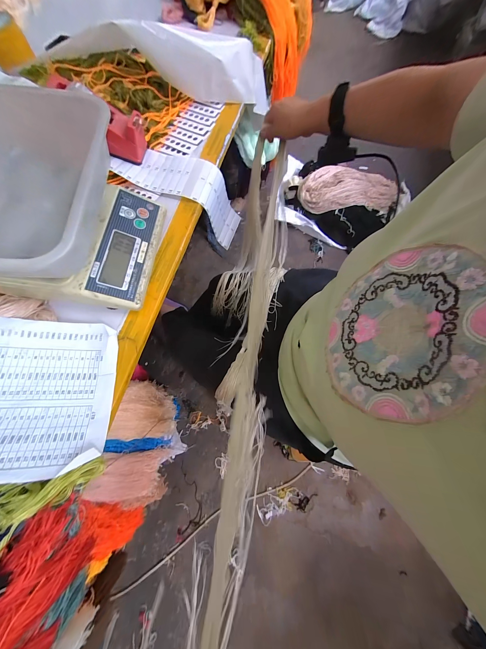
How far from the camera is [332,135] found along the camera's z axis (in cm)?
40.1

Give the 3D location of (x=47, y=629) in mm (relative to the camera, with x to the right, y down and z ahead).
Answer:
(-213, 331, 244)

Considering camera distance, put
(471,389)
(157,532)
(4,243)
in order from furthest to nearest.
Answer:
(157,532), (4,243), (471,389)

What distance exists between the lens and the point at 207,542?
2.494 ft

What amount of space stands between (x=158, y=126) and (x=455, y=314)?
0.622 metres

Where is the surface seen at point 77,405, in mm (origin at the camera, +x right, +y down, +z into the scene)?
(-232, 113, 314)

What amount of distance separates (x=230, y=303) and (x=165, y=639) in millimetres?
1039

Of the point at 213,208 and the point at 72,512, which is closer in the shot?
the point at 72,512

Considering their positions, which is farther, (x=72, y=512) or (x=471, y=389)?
(x=72, y=512)

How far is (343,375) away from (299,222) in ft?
3.748

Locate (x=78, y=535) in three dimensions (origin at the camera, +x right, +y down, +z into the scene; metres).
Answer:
(-0.205, 0.262, 0.280)

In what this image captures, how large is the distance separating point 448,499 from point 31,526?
0.422 m

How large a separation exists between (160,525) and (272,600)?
1.559 feet

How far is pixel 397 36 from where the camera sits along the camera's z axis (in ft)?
5.515

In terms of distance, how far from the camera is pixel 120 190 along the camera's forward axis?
37.6 cm

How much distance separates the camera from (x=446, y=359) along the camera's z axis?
0.149 meters

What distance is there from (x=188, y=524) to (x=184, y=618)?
0.267m

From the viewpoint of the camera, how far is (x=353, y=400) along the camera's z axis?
0.661 feet

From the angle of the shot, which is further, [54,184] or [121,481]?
[121,481]

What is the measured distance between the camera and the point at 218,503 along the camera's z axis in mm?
822

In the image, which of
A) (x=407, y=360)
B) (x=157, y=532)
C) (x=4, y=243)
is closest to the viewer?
(x=407, y=360)

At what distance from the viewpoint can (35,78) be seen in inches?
17.02

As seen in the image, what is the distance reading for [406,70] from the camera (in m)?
0.318
